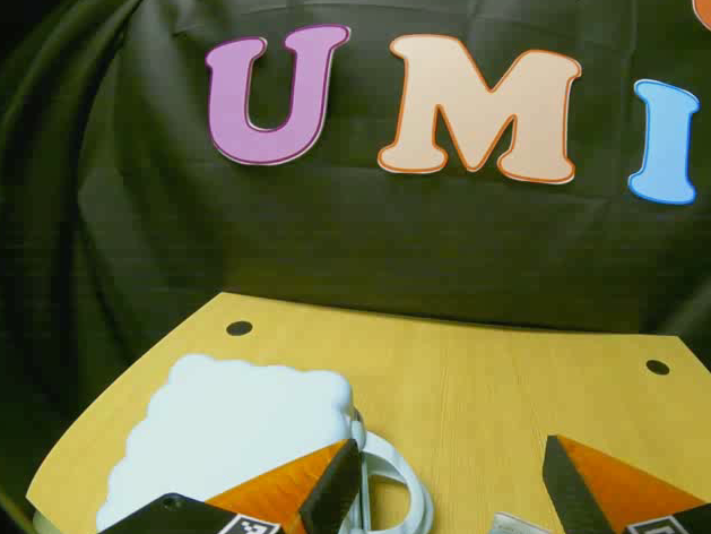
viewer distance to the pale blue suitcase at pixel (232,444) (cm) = 23.0
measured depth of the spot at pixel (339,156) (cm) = 61.5
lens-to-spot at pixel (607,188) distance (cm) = 52.3
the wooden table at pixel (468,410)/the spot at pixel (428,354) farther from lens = spot at pixel (428,354)
